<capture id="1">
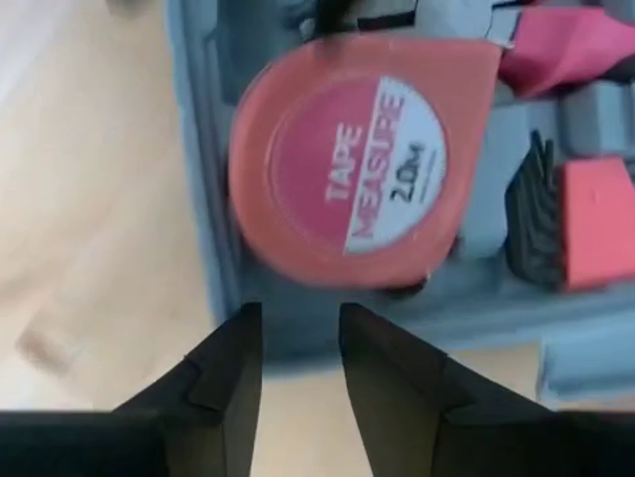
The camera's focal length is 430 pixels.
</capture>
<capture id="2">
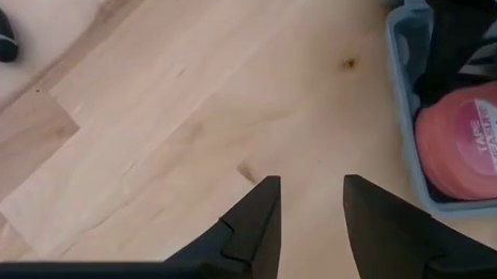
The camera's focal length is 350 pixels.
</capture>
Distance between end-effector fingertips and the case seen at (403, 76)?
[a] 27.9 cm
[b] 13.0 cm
b
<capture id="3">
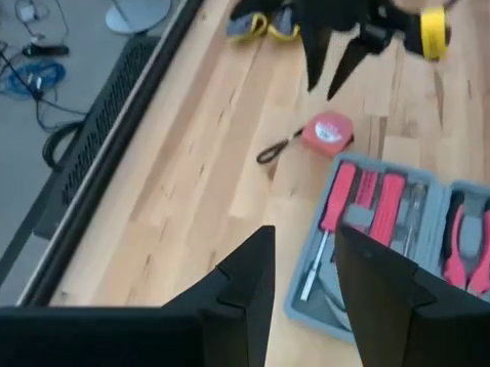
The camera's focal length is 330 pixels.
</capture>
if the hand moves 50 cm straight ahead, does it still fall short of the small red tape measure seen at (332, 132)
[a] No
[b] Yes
a
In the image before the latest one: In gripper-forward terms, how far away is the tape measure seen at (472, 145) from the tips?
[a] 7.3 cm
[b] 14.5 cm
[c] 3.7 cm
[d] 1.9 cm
a
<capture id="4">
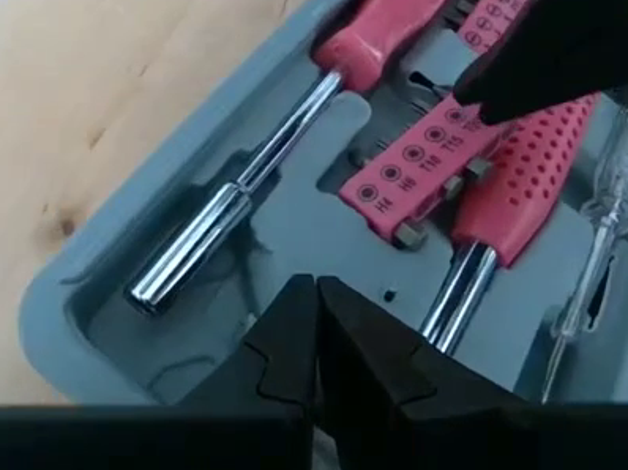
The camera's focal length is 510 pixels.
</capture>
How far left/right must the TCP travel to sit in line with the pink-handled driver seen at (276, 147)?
0.7 cm to the left
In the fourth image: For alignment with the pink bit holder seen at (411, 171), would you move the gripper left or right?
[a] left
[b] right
b
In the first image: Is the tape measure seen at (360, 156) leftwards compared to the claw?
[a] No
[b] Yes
a
